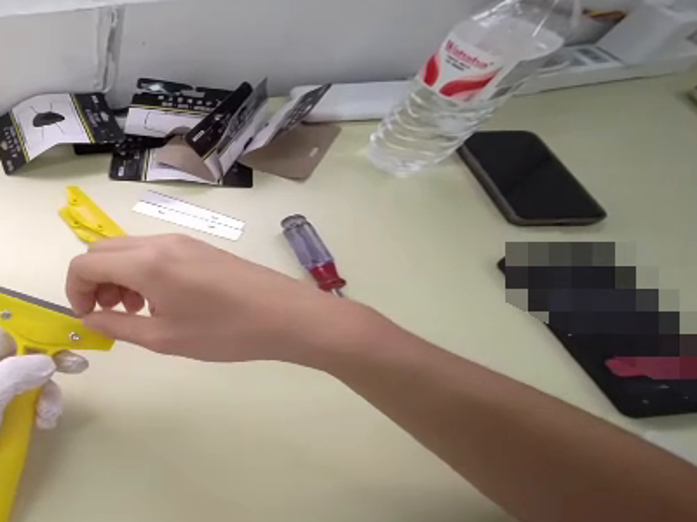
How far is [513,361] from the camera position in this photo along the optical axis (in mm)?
509

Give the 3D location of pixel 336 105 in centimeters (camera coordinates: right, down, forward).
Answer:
(-1.3, -21.0, 65.6)

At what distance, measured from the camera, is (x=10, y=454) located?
280 millimetres

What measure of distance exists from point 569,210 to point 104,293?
0.434 m

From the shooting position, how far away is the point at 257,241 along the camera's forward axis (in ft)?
1.653

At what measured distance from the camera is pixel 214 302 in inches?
10.66

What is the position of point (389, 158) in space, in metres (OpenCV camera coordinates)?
(0.032, -0.127, 0.626)

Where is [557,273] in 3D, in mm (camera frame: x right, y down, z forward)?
(136, 15, 555)

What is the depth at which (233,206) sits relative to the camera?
527 millimetres

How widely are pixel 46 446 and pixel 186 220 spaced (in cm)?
28.2

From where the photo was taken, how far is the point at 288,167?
58.3 centimetres

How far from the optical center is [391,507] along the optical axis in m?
0.389

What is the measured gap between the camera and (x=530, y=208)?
62.0 centimetres

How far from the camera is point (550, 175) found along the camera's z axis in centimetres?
65.3

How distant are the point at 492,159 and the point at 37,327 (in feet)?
1.577
